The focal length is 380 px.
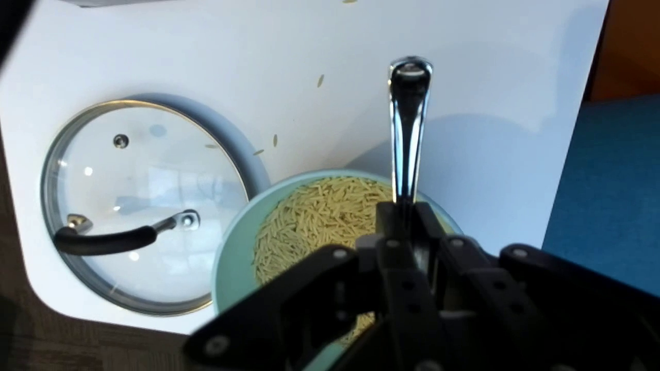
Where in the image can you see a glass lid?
(149,180)

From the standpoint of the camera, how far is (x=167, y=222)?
0.836 ft

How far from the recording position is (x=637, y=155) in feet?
1.360

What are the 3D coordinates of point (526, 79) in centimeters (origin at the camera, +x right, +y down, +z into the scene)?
(12.3, -6.8, 24.0)

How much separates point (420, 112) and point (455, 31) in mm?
114

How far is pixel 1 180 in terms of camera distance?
1099 millimetres

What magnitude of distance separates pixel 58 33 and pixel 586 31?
13.72 inches

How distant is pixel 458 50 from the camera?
24.0cm

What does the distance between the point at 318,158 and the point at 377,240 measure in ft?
0.447

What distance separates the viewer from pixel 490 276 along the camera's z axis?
102mm

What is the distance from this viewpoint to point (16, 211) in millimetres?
307

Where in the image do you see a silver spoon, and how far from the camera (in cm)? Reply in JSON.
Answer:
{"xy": [408, 128], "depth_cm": 15.7}

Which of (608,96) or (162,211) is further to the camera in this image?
(608,96)

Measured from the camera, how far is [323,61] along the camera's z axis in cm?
25.2

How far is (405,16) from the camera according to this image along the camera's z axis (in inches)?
9.41

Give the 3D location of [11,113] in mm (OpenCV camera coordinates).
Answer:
(-243, -55, 286)

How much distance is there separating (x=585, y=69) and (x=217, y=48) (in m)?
0.236

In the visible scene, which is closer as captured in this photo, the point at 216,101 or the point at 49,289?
the point at 216,101

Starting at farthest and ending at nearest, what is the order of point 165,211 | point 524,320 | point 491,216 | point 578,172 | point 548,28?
point 578,172 → point 165,211 → point 491,216 → point 548,28 → point 524,320
